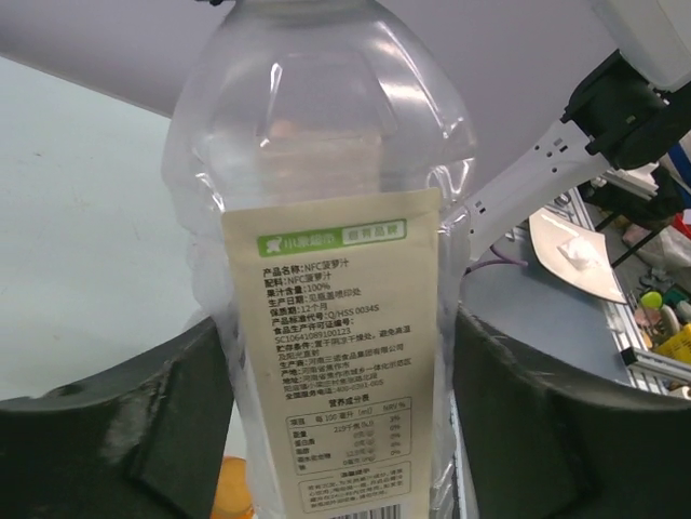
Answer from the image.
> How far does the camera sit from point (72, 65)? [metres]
0.700
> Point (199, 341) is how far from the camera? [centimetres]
11.5
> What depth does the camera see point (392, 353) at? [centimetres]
12.4
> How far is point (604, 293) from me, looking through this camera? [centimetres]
84.6
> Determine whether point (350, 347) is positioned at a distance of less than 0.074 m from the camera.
No
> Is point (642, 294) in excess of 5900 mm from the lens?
No
